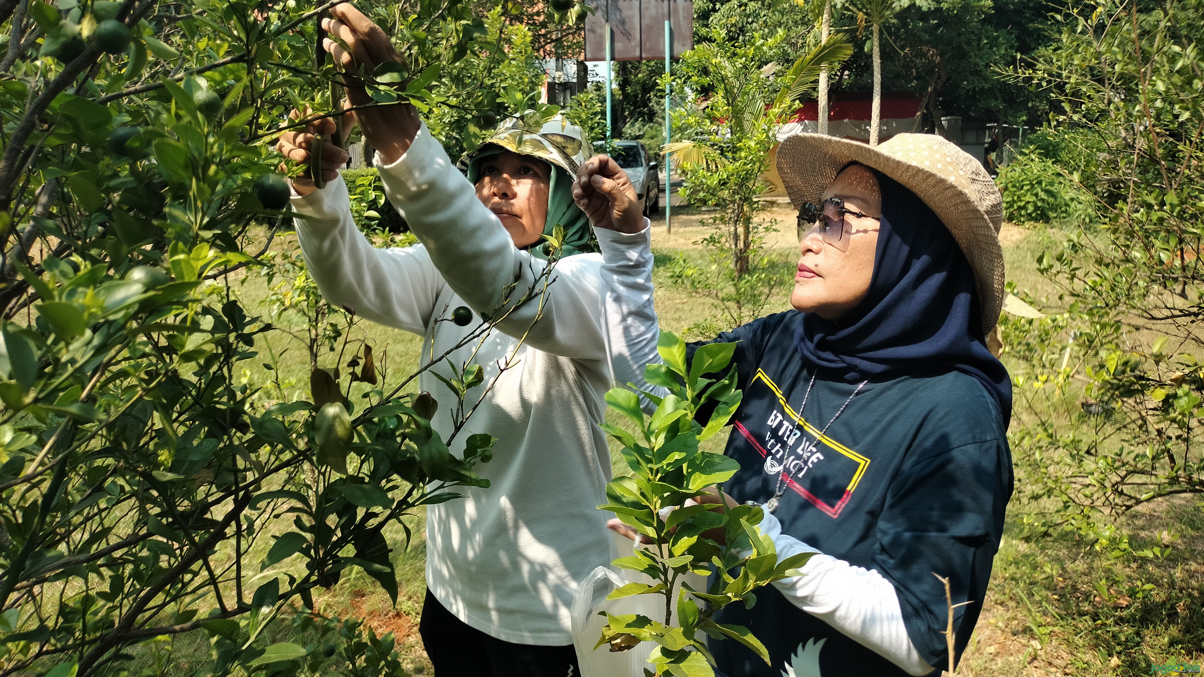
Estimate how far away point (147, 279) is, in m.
0.571
